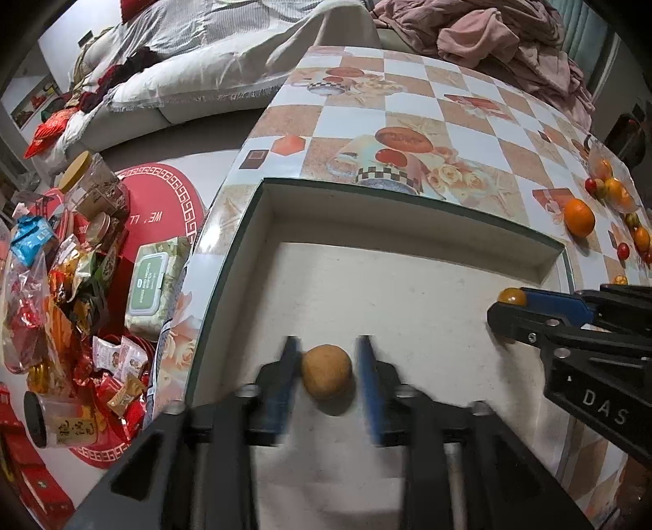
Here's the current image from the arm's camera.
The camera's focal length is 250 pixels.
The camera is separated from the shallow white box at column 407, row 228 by 5.9 inches.
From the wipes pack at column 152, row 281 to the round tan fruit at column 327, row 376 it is 12.8 inches.
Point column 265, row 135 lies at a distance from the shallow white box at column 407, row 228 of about 6.4 inches.
